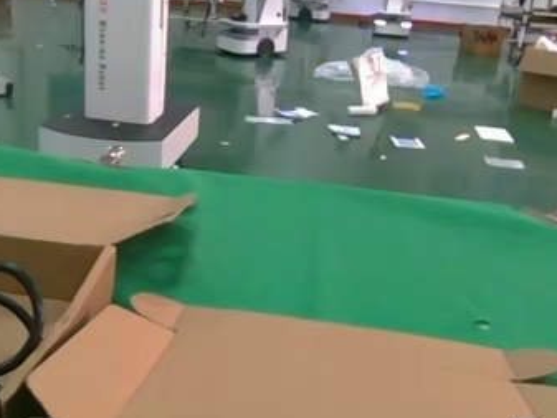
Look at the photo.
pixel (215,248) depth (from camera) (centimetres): 61
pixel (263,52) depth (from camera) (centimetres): 578
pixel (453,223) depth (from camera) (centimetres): 72
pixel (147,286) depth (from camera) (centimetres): 54
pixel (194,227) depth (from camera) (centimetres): 65
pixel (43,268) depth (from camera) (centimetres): 50
